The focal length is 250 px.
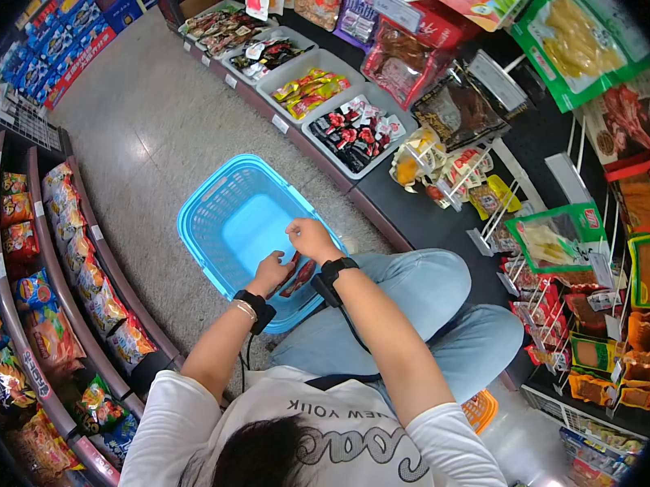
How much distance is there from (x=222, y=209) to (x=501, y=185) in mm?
860

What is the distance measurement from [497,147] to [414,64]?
37.4 cm

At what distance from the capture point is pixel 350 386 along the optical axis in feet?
1.294

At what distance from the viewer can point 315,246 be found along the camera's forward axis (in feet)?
1.449

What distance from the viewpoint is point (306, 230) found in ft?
1.528

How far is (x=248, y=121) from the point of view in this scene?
0.921 metres

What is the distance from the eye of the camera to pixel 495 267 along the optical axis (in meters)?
0.766

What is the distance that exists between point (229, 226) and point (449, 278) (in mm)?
738

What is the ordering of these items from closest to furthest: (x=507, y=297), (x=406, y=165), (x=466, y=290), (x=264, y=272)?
(x=466, y=290)
(x=264, y=272)
(x=406, y=165)
(x=507, y=297)

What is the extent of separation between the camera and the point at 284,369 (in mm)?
417

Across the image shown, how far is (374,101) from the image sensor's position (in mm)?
760

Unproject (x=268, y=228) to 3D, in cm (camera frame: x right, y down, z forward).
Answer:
(-21.5, -5.8, 93.8)

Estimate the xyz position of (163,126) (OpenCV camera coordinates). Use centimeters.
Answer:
(-76.6, -55.7, 91.1)

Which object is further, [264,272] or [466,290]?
[264,272]

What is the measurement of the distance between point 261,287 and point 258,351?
51.2 cm

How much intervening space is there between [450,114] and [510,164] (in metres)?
0.334

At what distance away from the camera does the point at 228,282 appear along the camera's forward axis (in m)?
0.645

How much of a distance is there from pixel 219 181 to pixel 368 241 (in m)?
0.558

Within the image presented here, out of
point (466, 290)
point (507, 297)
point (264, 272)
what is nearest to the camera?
point (466, 290)

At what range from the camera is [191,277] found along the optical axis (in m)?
0.855

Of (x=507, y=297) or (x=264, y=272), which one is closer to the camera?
(x=264, y=272)

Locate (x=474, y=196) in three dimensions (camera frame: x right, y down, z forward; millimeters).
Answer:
(483, -151, 698)
